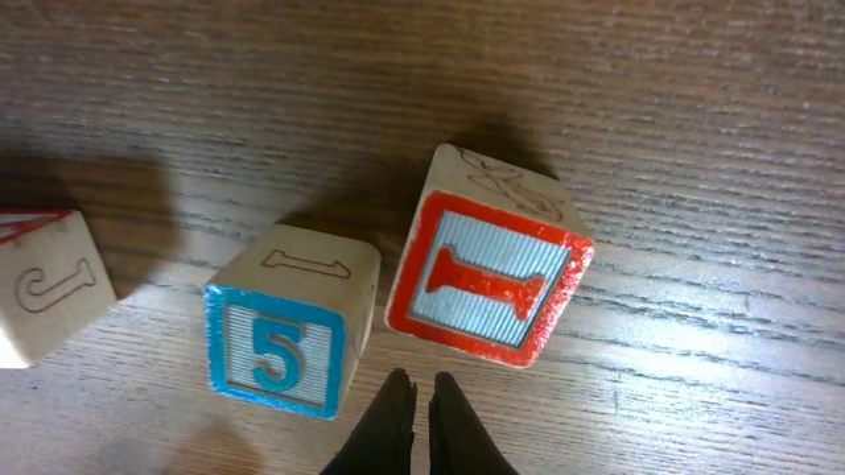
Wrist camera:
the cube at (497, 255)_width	2.9 cm
